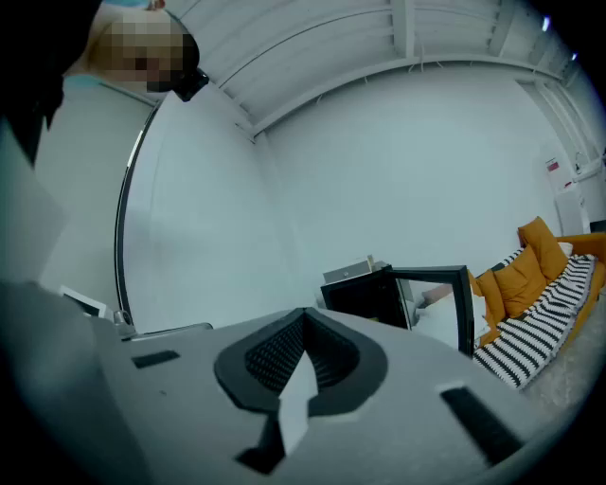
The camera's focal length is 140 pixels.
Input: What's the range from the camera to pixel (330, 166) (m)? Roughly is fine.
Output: 1.10 metres from the camera.
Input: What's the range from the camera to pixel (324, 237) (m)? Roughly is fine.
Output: 1.09 metres from the camera.
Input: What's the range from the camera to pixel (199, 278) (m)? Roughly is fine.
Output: 0.55 metres from the camera.
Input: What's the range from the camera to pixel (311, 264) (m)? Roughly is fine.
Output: 1.11 metres from the camera.
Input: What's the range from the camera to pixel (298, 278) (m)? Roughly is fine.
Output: 1.12 metres from the camera.
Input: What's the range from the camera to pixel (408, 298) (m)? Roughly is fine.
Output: 0.51 metres from the camera.
